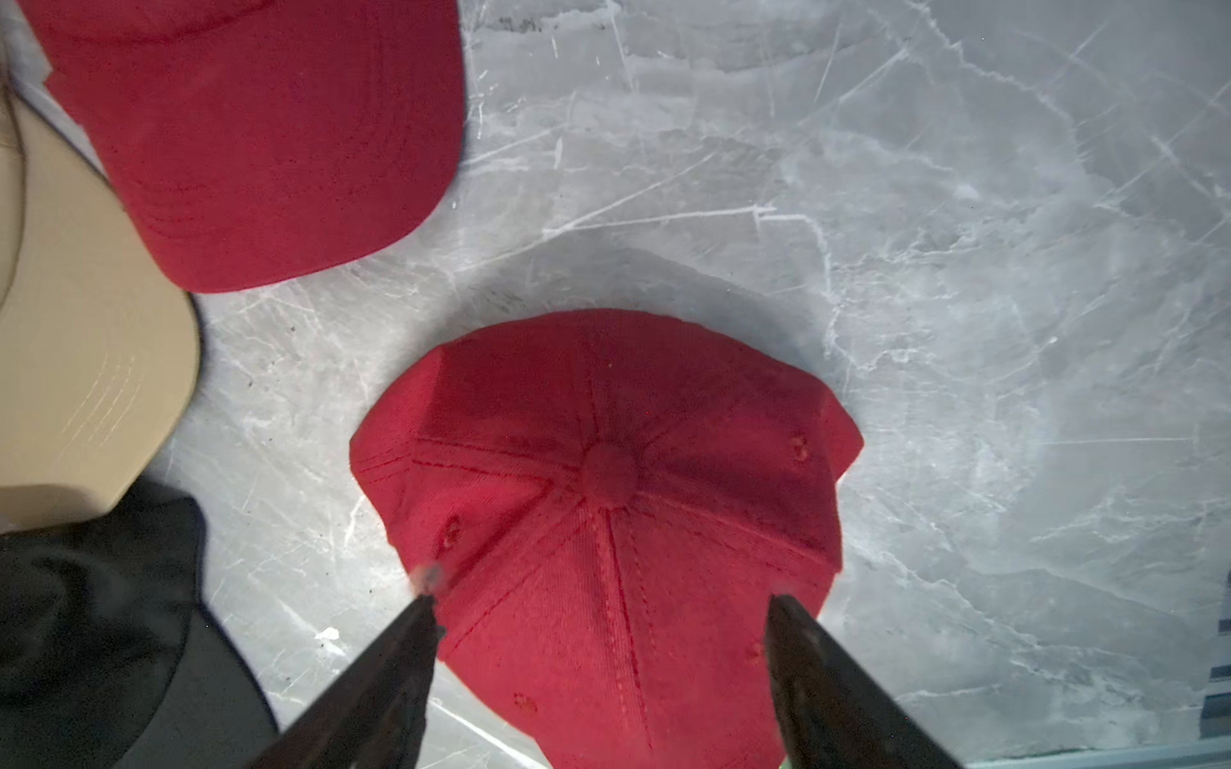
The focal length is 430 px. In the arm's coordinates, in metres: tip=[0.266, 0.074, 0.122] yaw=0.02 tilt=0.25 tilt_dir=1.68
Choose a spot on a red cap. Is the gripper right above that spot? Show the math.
Red cap: pixel (609, 463)
Going straight down, the gripper lands at: (606, 560)
Gap right in the picture: about 0.000 m
Gap up in the picture: about 0.024 m
Picture right, in the arm's axes = (cos(yaw), sin(yaw)) = (cos(0.02), sin(0.02)) = (1.000, 0.020)
Picture up, in the arm's axes = (-sin(yaw), cos(yaw)) = (-0.020, 1.000)
Move = gap right * picture right + gap up * picture up = 0.000 * (1.000, 0.020) + 0.024 * (-0.020, 1.000) = (0.000, 0.024) m
Target = tip + move = (0.266, 0.074) + (0.000, 0.024) = (0.266, 0.098) m
Distance to move = sqrt(0.000^2 + 0.024^2) = 0.024 m
Lined up (within 0.02 m)? 0.024 >= 0.02, so no
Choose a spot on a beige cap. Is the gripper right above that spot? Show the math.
Beige cap: pixel (100, 345)
Going straight down, the gripper lands at: (606, 560)
Gap right in the picture: about -0.228 m
Gap up in the picture: about 0.041 m
Picture right, in the arm's axes = (cos(yaw), sin(yaw)) = (cos(0.02), sin(0.02)) = (1.000, 0.020)
Picture up, in the arm's axes = (-sin(yaw), cos(yaw)) = (-0.020, 1.000)
Move = gap right * picture right + gap up * picture up = -0.228 * (1.000, 0.020) + 0.041 * (-0.020, 1.000) = (-0.229, 0.036) m
Target = tip + move = (0.266, 0.074) + (-0.229, 0.036) = (0.037, 0.110) m
Distance to move = sqrt((-0.229)^2 + 0.036^2) = 0.232 m
Lined up (within 0.02 m)? 0.232 >= 0.02, so no
